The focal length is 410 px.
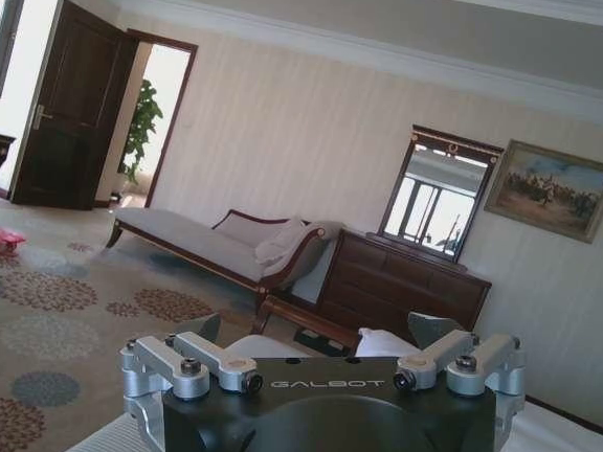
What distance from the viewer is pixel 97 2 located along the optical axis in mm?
4135

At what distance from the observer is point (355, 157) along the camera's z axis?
3726 mm

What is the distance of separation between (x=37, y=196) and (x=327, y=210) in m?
2.939

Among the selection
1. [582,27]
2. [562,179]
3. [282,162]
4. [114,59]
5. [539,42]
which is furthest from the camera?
[114,59]

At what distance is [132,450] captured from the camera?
0.898m

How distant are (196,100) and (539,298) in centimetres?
361.5

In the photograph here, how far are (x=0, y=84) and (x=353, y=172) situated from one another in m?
3.544

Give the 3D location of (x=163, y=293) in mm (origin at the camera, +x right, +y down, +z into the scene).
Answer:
(-1019, 501, 3029)

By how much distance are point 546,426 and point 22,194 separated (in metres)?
4.519

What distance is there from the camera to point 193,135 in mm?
4202

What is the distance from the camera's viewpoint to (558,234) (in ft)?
10.684

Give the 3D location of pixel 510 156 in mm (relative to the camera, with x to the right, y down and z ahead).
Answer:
(1682, -561, 3343)

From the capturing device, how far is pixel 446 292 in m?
3.054

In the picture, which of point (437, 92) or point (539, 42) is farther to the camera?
point (437, 92)

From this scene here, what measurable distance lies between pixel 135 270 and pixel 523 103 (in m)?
3.401

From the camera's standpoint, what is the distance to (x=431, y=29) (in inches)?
119.92

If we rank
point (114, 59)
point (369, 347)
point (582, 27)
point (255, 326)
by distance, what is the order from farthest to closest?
point (114, 59)
point (582, 27)
point (255, 326)
point (369, 347)

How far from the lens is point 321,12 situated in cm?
334.5

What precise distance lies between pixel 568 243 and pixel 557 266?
19.8 centimetres

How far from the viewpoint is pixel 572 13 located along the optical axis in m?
2.354

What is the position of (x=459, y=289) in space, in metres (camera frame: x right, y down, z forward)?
(1.151, 0.464, 3.030)

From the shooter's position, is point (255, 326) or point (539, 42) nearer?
point (255, 326)

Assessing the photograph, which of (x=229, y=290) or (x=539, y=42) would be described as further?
(x=229, y=290)
